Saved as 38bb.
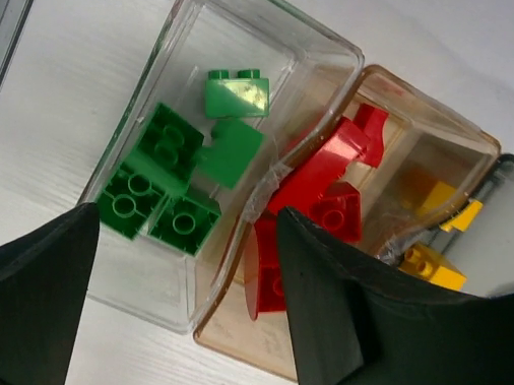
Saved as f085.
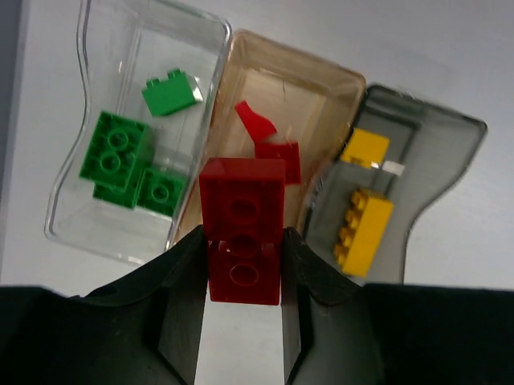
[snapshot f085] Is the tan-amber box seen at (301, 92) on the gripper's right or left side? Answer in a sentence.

To line up with the tan-amber box seen at (301, 92), the gripper must shift right.

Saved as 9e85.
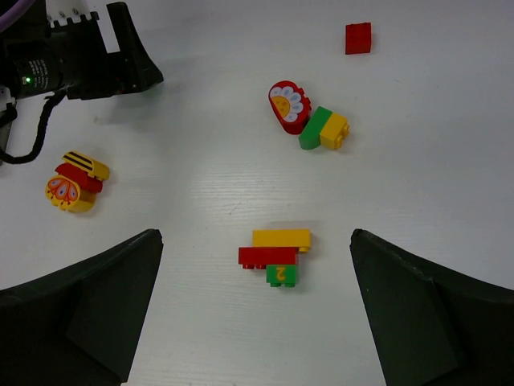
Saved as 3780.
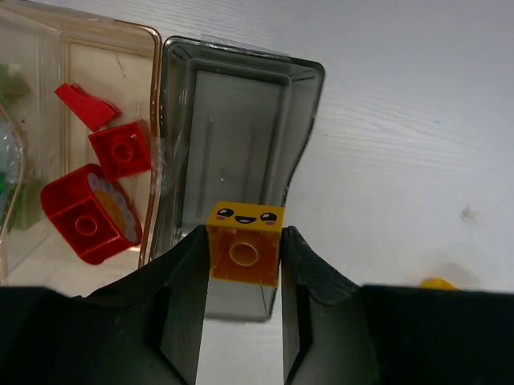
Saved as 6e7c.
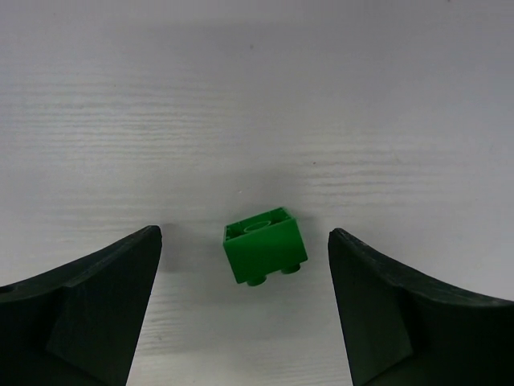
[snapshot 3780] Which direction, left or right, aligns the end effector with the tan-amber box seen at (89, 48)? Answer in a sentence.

Relative to the gripper, the tan-amber box seen at (89, 48) is on the left.

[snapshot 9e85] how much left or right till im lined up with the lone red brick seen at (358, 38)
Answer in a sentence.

The lateral move that lines the hand up with the lone red brick seen at (358, 38) is 13.0 centimetres to the right.

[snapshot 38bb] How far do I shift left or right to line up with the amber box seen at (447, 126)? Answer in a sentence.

Relative to the jaws, the side-to-side position of the amber box seen at (447, 126) is 12.4 centimetres to the right.

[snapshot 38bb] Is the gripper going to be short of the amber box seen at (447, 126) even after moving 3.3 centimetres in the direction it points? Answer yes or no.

Yes

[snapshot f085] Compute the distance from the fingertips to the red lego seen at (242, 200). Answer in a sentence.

The distance from the fingertips to the red lego seen at (242, 200) is 3.7 centimetres.

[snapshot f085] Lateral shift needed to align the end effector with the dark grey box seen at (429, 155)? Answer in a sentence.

Measured sideways from the fingers, the position of the dark grey box seen at (429, 155) is 13.9 centimetres to the right.

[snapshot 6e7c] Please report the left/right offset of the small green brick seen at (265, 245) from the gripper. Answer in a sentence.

To be in line with the small green brick seen at (265, 245), the fingertips should slide 1.0 centimetres to the right.

